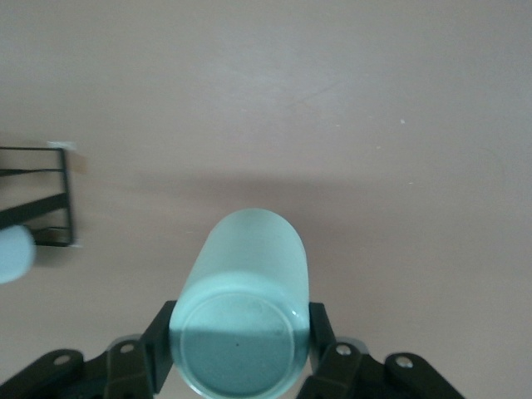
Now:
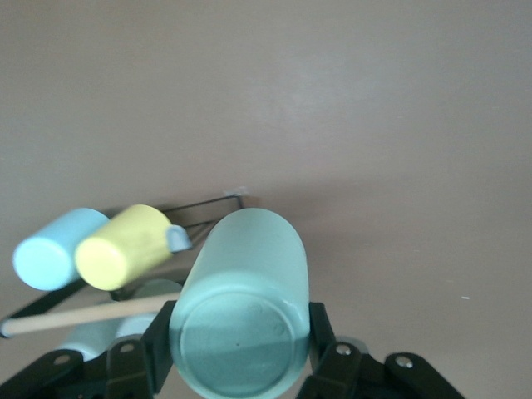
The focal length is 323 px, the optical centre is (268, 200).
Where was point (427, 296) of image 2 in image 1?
hidden
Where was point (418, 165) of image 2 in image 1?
[253, 164]
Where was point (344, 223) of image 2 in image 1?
[170, 205]
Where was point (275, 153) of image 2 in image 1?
[109, 114]
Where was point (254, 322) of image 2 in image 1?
moved
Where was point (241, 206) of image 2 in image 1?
[65, 162]
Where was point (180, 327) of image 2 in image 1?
moved
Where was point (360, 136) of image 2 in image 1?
[200, 119]
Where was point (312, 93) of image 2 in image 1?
[157, 60]
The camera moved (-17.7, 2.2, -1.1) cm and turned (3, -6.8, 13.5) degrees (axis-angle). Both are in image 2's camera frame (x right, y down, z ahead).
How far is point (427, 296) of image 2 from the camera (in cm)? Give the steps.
Same point in image 1: hidden, so can't triangulate
Depth ≈ 46.0 cm
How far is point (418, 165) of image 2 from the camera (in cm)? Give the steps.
Same point in image 1: (253, 164)
Lens distortion: small
Corrected for the turn = (253, 164) rotated by (-3, 6.8, -13.5) degrees = (285, 181)
Parallax in x = 285 − 418 = -133 px
Pixels from centre = 285 − 268 = 17 px
Depth = (focal length × move right − pixels from centre × move ahead) / parallax = (323 × (-17.7) − 17 × (-1.1)) / (-133) = (-5717.1 − (-18.7)) / (-133) = -5698.4 / (-133) = 42.8 cm
